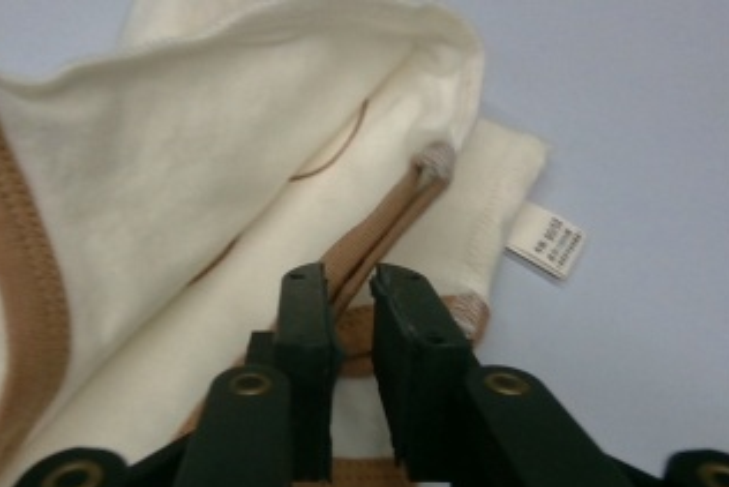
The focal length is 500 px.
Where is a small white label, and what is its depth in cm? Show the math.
Position in the image: (547, 241)
Endpoints: (517, 224), (575, 257)
Size in pixels = √((575 - 517)² + (257 - 224)²) = 67 px
Physical size ≈ 1.9 cm
Depth = focal length × physical size / size in pixels = 500 × 1.9 / 67 = 14.2 cm
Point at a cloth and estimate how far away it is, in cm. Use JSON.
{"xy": [167, 231], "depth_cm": 11.6}
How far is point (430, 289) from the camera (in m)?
0.091
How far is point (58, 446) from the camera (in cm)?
9.7
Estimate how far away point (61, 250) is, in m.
0.097
